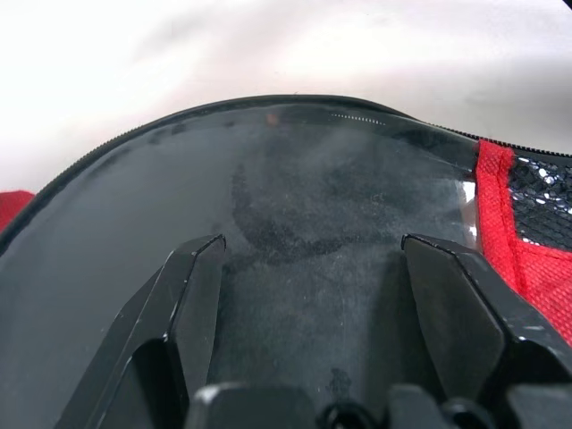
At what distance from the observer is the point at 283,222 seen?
0.121 meters

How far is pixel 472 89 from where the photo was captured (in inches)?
6.99

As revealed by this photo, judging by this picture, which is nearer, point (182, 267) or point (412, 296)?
point (182, 267)

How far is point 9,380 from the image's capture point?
95mm

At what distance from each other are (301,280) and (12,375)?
0.276 feet

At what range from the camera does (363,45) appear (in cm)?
21.5

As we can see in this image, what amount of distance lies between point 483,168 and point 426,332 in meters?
0.067

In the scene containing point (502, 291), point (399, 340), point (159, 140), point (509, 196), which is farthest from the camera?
point (159, 140)

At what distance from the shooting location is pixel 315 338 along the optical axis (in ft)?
0.317

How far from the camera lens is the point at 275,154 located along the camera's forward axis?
0.140 metres

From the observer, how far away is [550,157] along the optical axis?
12.2 centimetres

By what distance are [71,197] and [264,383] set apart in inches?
3.93

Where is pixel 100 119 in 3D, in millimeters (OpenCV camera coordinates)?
(-89, -46, 166)

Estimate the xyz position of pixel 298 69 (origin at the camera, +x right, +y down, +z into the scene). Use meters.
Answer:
(0.006, -0.084, 0.199)

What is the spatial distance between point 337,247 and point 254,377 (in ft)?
0.152

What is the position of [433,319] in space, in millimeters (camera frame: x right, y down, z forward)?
(35, 25, 85)

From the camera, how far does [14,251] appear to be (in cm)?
11.9

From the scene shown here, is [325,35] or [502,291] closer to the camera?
[502,291]

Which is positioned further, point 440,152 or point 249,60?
point 249,60

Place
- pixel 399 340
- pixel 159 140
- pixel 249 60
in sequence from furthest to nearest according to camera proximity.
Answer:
pixel 249 60, pixel 159 140, pixel 399 340

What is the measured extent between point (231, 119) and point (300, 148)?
35 mm

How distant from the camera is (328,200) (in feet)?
0.410

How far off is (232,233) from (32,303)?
6.5cm
